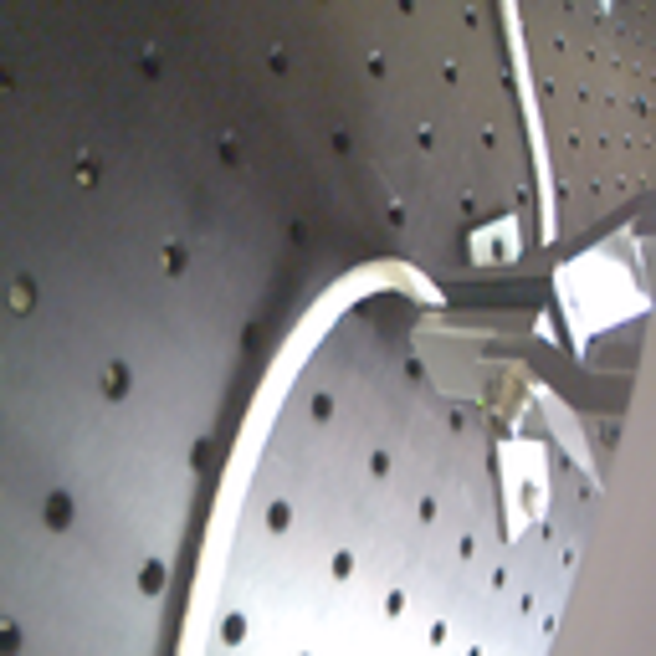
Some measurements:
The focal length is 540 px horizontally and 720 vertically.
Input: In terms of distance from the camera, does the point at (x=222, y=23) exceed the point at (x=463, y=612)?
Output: nope
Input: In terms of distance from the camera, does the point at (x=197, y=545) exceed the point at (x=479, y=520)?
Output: nope
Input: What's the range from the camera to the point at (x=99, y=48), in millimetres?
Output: about 106 mm
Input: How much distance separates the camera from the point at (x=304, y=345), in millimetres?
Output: about 125 mm
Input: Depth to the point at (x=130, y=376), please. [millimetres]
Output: about 110 mm
